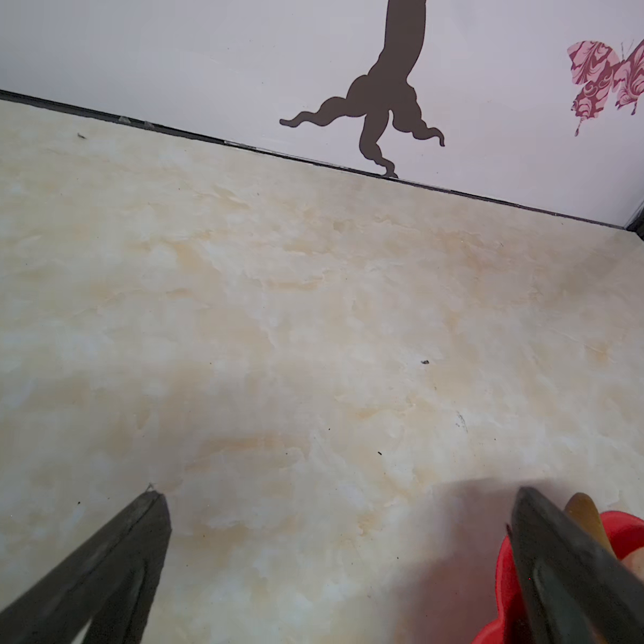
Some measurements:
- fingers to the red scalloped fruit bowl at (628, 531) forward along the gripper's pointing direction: 90 millimetres
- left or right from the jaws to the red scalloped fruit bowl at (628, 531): Right
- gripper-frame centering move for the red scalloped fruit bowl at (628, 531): 197 millimetres right / 145 millimetres down
